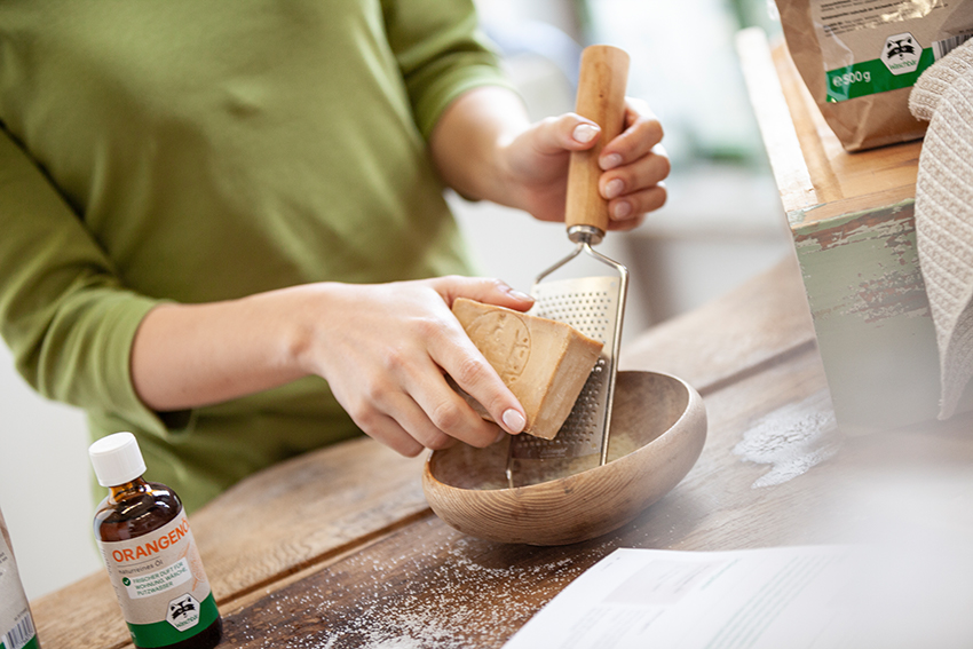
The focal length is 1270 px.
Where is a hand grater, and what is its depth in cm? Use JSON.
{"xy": [586, 290], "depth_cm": 71.3}
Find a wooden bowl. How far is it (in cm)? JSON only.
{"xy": [583, 493], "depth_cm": 60.8}
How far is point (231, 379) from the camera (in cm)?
79.2
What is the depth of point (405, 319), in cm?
67.3
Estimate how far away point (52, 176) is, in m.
0.88
